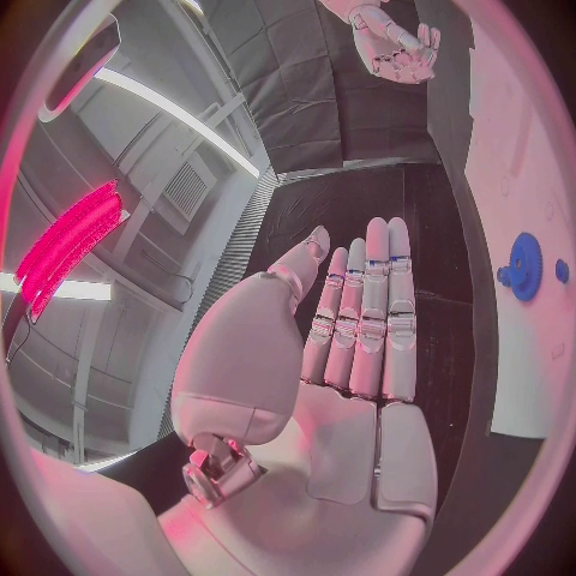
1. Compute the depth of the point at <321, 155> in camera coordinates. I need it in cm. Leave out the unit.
111.9
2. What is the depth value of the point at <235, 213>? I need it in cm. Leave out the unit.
159.6
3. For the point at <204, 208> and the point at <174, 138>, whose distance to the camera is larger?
point at <204, 208>
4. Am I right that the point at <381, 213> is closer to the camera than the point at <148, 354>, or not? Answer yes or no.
Yes
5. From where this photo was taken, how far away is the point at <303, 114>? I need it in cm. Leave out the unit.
91.1
